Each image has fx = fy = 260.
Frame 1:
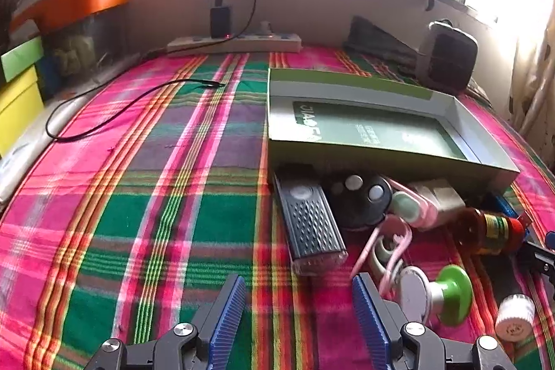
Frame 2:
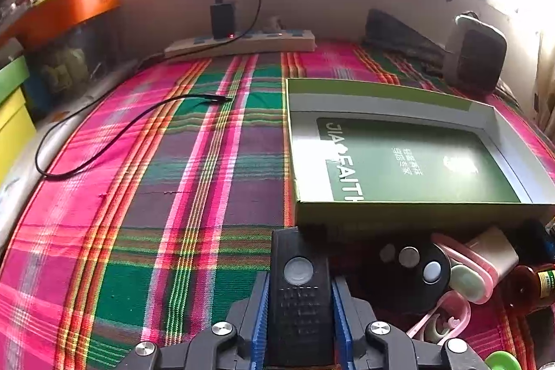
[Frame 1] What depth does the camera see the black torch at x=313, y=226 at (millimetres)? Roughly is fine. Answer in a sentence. Seen from the camera, the black torch at x=313, y=226 lies at a depth of 128 millimeters.
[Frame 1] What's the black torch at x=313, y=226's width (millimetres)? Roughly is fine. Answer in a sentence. The physical width of the black torch at x=313, y=226 comes out to 25 millimeters.
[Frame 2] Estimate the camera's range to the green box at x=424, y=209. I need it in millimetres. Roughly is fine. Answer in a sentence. The range from the camera to the green box at x=424, y=209 is 120 millimeters.
